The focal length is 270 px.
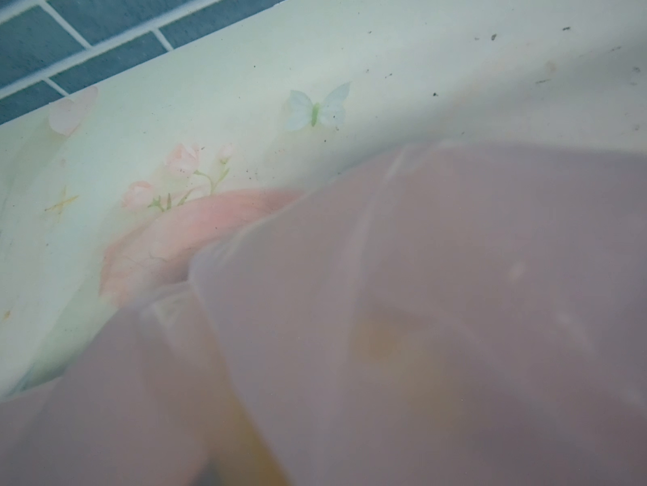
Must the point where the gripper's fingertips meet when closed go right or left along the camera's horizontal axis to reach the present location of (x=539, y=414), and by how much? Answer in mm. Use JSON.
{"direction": "right", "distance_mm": 67}

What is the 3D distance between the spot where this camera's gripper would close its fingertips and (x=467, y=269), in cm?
7.1

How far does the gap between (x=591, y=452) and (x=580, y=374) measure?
0.072 feet

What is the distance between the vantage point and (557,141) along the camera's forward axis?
120mm

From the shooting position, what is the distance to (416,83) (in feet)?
0.513

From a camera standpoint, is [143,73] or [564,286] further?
[143,73]

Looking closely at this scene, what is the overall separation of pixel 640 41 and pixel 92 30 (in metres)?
0.381

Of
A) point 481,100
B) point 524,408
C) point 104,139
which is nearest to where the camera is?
point 524,408

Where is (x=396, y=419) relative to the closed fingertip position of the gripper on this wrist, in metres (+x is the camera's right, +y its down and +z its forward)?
(0.021, 0.007, 0.005)

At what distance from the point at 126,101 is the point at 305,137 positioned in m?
0.174

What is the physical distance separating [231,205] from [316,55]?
11.4 centimetres

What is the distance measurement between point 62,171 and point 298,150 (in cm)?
19.9

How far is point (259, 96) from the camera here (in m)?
0.194

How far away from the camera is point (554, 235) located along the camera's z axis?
0.339 feet

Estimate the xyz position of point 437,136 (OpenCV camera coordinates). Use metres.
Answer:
(0.060, -0.051, 0.140)

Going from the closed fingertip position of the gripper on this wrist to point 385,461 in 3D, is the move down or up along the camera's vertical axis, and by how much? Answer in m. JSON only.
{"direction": "down", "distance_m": 0.019}

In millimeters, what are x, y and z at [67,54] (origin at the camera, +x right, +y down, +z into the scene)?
(-228, -158, 270)

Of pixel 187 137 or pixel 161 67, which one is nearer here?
pixel 187 137

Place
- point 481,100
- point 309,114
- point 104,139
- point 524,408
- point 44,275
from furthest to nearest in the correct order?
point 104,139, point 44,275, point 309,114, point 481,100, point 524,408

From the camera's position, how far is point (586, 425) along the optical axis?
0.263 ft

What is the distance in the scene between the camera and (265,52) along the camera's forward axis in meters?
0.209

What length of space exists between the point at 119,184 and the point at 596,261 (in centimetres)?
27.2

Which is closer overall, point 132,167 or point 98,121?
point 132,167

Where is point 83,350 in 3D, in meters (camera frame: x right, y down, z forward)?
(-0.133, 0.056, 0.160)

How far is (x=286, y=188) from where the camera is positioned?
15.8 cm

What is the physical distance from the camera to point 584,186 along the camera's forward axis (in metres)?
0.107

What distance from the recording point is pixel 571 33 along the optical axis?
137 millimetres
